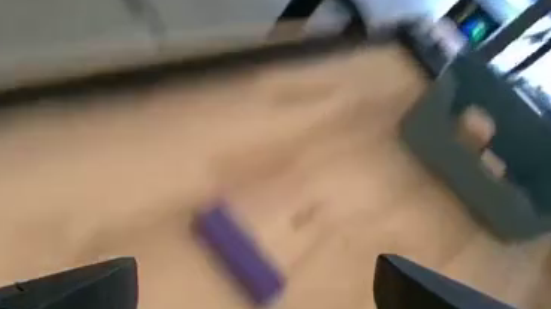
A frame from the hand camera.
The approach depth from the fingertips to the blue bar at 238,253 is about 191 mm.
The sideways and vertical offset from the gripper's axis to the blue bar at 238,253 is 7 mm to the right and 90 mm down.
